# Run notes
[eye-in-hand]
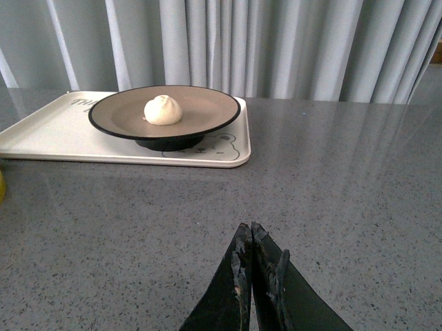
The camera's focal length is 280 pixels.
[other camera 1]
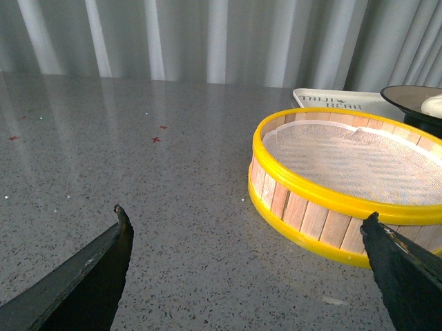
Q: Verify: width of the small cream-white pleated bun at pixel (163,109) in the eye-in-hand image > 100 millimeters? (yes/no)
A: no
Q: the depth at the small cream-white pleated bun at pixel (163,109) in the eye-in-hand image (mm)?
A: around 418 millimeters
